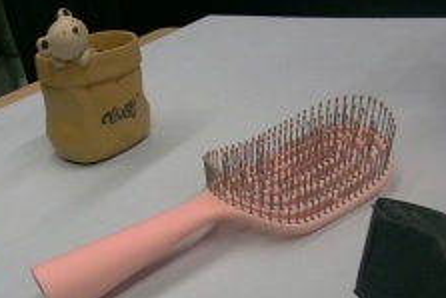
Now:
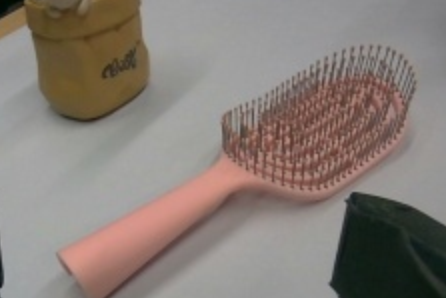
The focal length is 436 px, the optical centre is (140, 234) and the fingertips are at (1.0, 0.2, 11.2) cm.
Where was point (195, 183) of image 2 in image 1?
[174, 212]
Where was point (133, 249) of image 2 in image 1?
[106, 269]
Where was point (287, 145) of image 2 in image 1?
[268, 181]
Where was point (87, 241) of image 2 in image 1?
[61, 258]
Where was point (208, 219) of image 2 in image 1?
[189, 249]
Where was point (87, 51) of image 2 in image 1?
[87, 98]
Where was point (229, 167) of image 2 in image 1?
[209, 199]
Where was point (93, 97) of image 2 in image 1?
[91, 140]
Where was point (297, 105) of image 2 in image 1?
[280, 146]
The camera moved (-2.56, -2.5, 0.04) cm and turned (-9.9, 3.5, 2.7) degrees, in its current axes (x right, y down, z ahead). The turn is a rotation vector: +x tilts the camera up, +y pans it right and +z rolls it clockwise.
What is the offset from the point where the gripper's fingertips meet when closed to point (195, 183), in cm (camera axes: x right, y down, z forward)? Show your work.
Match in image 1: (174, 212)
Lens distortion: small
With the camera's turn undone = (174, 212) rotated by (9.9, -3.5, -2.7) degrees = (145, 134)
Disparity in x = 145 − 195 = -50 px
Pixels from centre = 145 − 140 = 5 px
Depth = (focal length × move right − pixels from centre × move ahead) / disparity = (436 × (-2.56) − 5 × 0.04) / (-50) = (-1116.16 − 0.2) / (-50) = -1116.36 / (-50) = 22.3 cm
Right of the camera = (x − centre x) × depth / focal length = (195 − 140) × 22.3 / 436 = 2.8 cm
Down from the camera = (y − centre y) × depth / focal length = (183 − 234) × 22.3 / 436 = -2.6 cm
From the fingertips = (right, down, depth) − fingertips = (2.8, -2.6, 22.3) − (1.0, 0.2, 11.2) = (1.8, -2.8, 11.1) cm
Would the fingertips close on that exact spot? no
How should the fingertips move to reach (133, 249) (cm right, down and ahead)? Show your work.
Match in image 1: (106, 269)
Lens distortion: small
With the camera's turn undone = (106, 269) rotated by (9.9, -3.5, -2.7) degrees = (79, 196)
Disparity in x = 79 − 133 = -54 px
Pixels from centre = 79 − 140 = -61 px
Depth = (focal length × move right − pixels from centre × move ahead) / disparity = (436 × (-2.56) − (-61) × 0.04) / (-54) = (-1116.16 − (-2.44)) / (-54) = -1113.72 / (-54) = 20.6 cm
Right of the camera = (x − centre x) × depth / focal length = (133 − 140) × 20.6 / 436 = -0.3 cm
Down from the camera = (y − centre y) × depth / focal length = (249 − 234) × 20.6 / 436 = 0.7 cm
From the fingertips = (right, down, depth) − fingertips = (-0.3, 0.7, 20.6) − (1.0, 0.2, 11.2) = (-1.3, 0.5, 9.4) cm
Would the fingertips close on that exact spot? no
